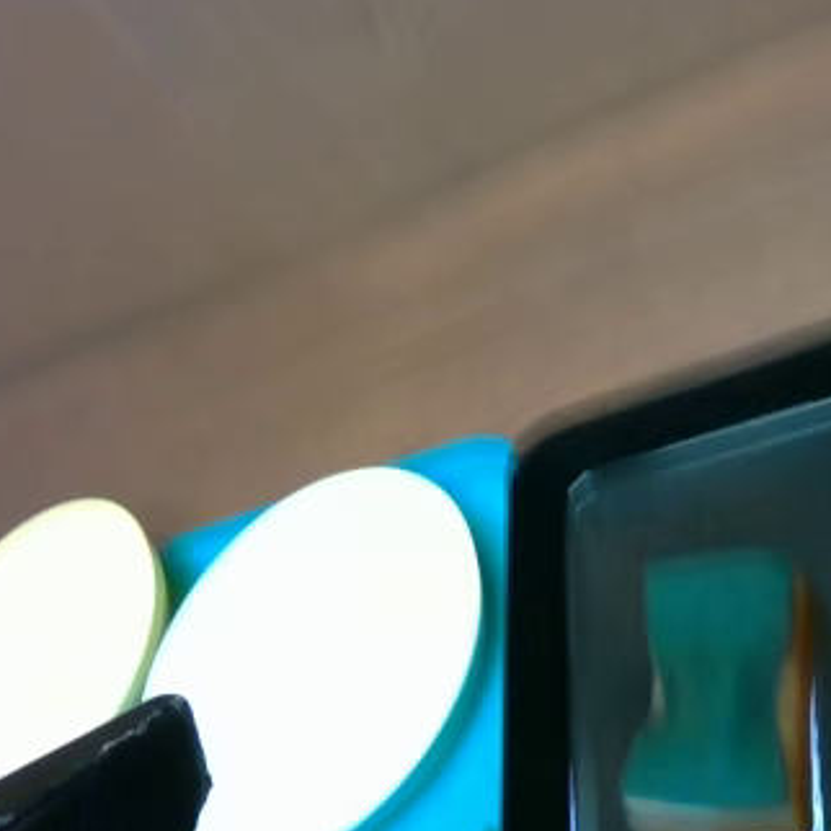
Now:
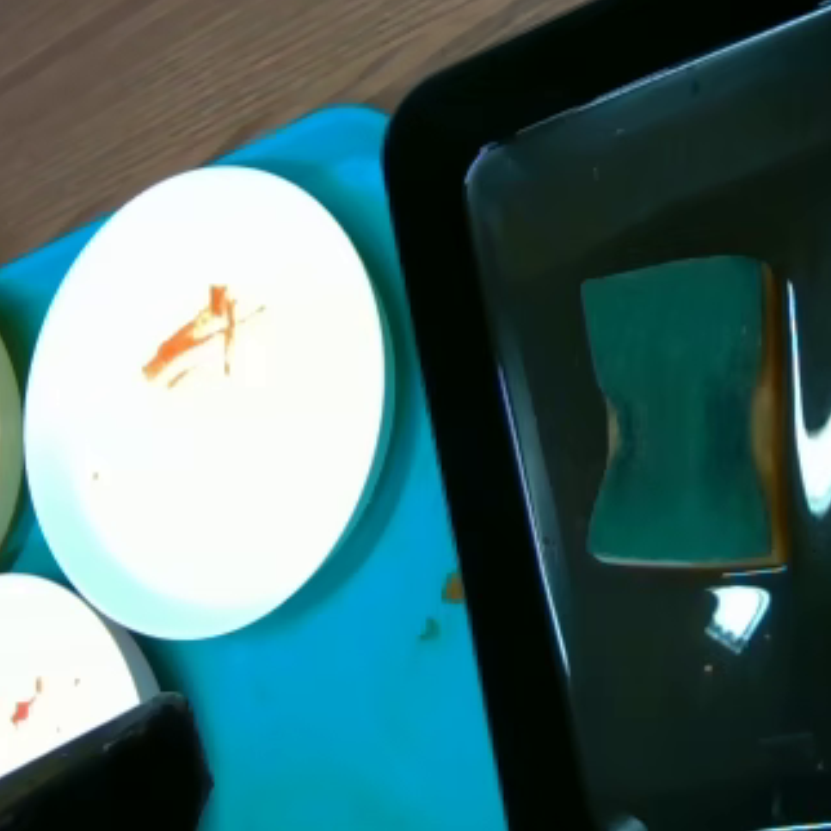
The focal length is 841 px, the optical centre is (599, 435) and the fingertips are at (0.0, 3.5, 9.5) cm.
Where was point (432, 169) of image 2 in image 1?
[548, 477]
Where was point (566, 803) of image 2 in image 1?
out of view
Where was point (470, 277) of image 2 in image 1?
[559, 563]
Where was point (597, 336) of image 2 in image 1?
[653, 606]
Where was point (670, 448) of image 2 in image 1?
[704, 706]
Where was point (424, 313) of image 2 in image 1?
[516, 575]
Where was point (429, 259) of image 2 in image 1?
[531, 538]
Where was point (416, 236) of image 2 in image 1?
[525, 521]
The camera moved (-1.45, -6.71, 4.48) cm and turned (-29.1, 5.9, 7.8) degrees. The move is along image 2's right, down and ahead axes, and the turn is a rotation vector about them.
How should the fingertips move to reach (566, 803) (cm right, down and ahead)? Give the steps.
Same point in image 1: out of view, so can't triangulate
Estimated depth ~ 27.1 cm
Right of the camera = (x - centre x) * depth / focal length = (566 - 599) * 27.1 / 841 = -1.1 cm
Down from the camera = (y - centre y) * depth / focal length = (803 - 435) * 27.1 / 841 = 11.9 cm
Offset = (right, down, depth) - fingertips = (-1.1, 11.9, 27.1) - (0.0, 3.5, 9.5) = (-1.1, 8.4, 17.6) cm
Would closing now pinch that exact spot? no
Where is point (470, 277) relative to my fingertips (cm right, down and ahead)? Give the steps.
Same point in image 1: (559, 563)
Lens distortion: small
Corrected for the turn = (559, 563) rotated by (29.1, -5.9, -7.8) degrees = (453, 133)
Parallax in y = 133 - 277 = -144 px
Pixels from centre = 133 - 435 = -302 px
Depth = (focal length * move down - pixels from centre * move ahead) / parallax = (841 * (-6.71) - (-302) * 4.48) / (-144) = (-5643.11 - (-1352.96)) / (-144) = -4290.15 / (-144) = 29.8 cm
Right of the camera = (x - centre x) * depth / focal length = (470 - 599) * 29.8 / 841 = -4.6 cm
Down from the camera = (y - centre y) * depth / focal length = (277 - 435) * 29.8 / 841 = -5.6 cm
Offset = (right, down, depth) - fingertips = (-4.6, -5.6, 29.8) - (0.0, 3.5, 9.5) = (-4.6, -9.1, 20.3) cm
Would closing now pinch that exact spot? no
